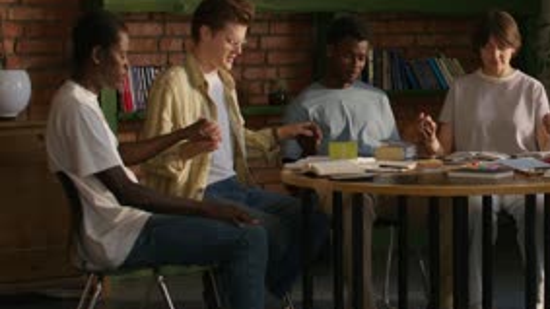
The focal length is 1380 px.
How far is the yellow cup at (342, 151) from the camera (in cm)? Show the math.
Edges: (327, 149), (357, 149)
Actual span ≈ 11.4 cm
Span in pixels = 357 - 327 = 30 px
Depth = focal length × actual span / span in pixels = 1380 × 11.4 / 30 = 524.4 cm
